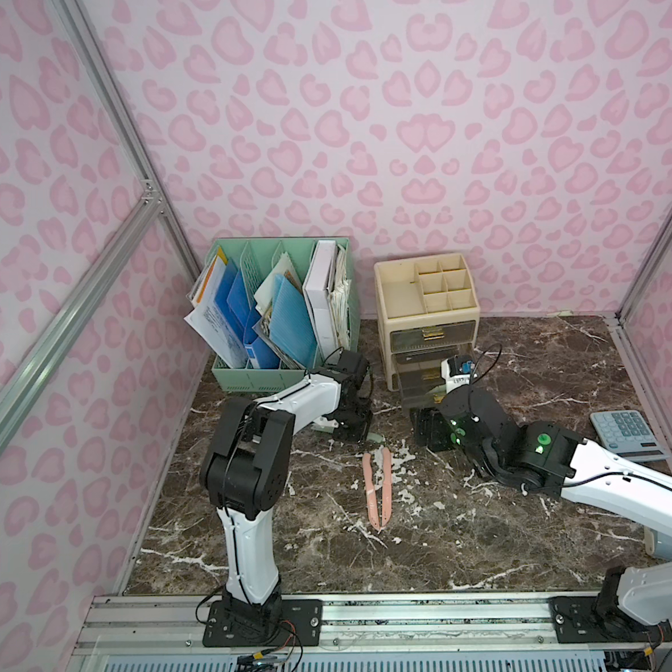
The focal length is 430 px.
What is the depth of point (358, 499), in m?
0.897
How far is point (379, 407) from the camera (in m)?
1.043
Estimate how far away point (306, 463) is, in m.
0.953
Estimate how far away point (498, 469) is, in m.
0.523
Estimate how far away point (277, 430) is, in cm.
53.5
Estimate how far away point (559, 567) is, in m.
0.812
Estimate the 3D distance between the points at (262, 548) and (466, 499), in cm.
44.7
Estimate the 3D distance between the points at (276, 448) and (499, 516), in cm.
54.4
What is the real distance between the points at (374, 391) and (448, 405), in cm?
53.8
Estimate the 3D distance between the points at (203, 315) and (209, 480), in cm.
49.3
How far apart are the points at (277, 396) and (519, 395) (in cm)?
65.6
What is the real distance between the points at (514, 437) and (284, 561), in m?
0.544
